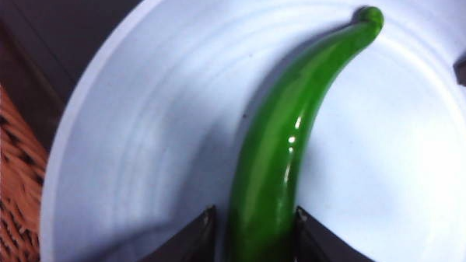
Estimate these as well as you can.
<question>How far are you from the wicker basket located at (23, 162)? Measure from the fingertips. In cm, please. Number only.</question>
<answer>11.1</answer>
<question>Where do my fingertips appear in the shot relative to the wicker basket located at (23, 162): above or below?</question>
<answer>below</answer>
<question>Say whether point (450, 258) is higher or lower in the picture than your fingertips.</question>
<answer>lower</answer>
